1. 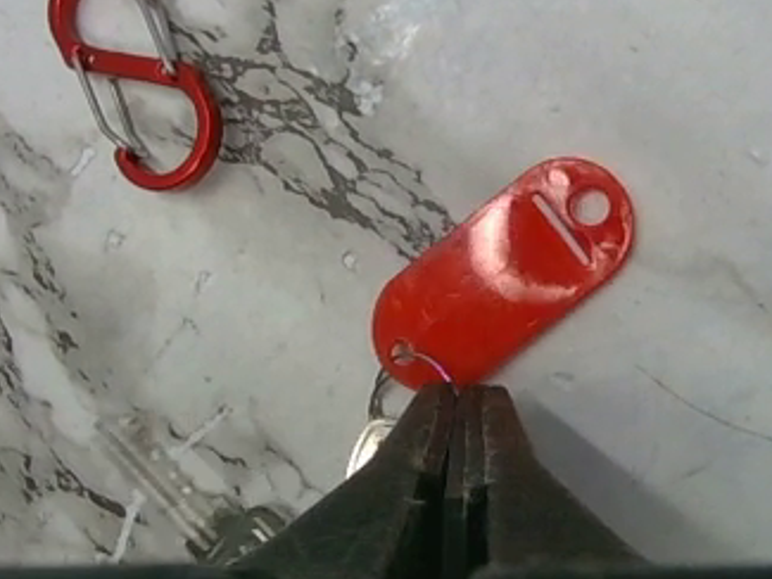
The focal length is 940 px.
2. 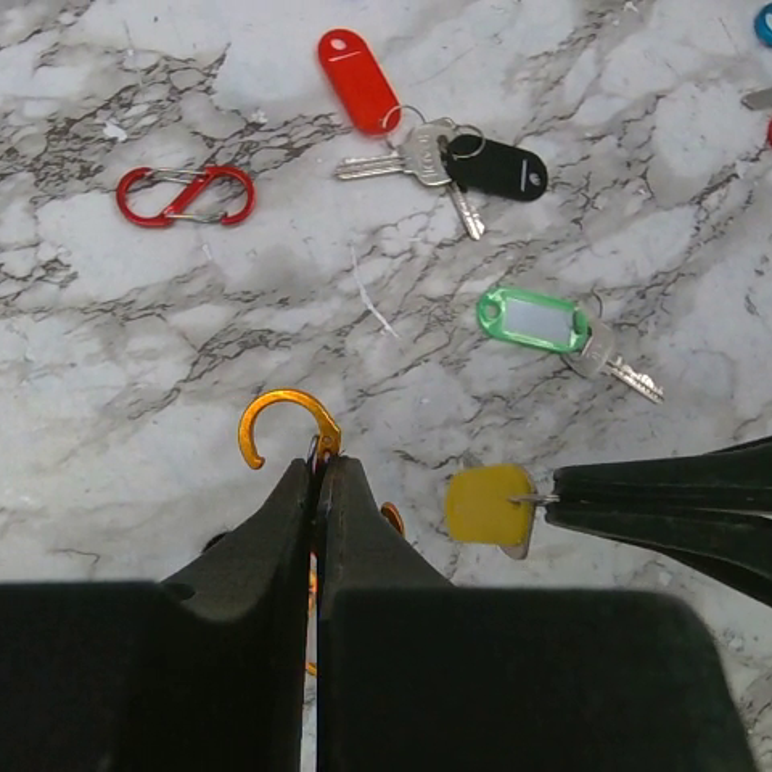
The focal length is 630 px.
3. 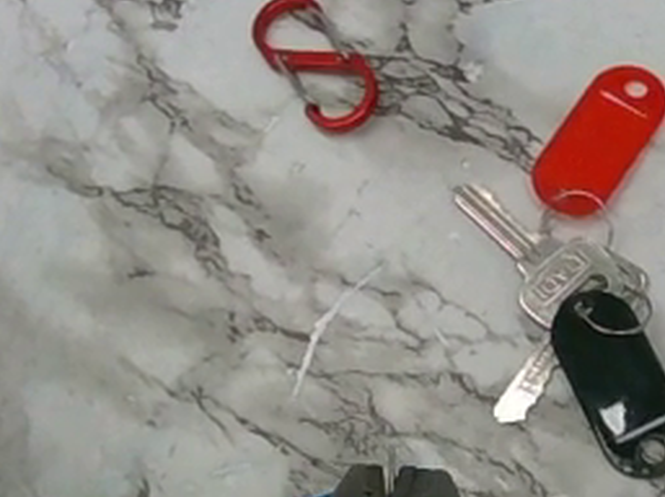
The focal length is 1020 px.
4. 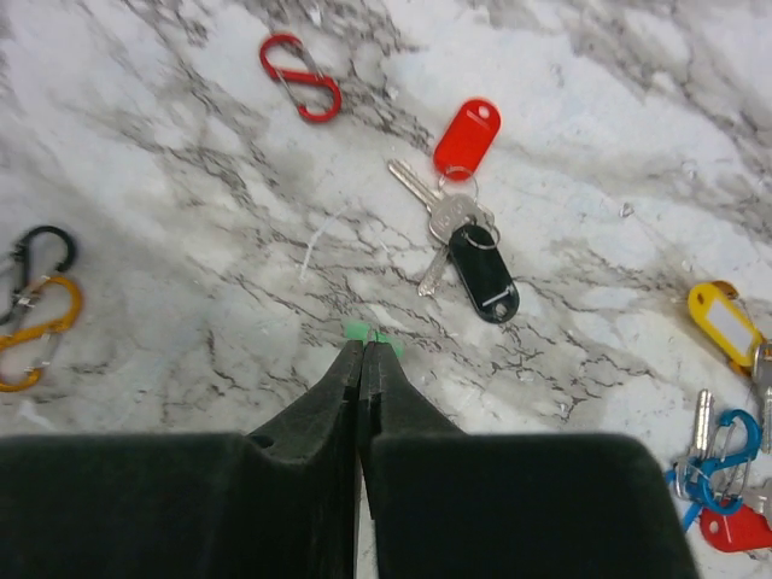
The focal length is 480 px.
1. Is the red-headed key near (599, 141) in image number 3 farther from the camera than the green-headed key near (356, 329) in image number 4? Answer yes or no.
Yes.
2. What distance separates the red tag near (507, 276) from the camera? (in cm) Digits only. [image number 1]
15.3
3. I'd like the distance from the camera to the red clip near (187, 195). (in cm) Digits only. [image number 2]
23.5
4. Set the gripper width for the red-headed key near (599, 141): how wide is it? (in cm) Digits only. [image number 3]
2.3
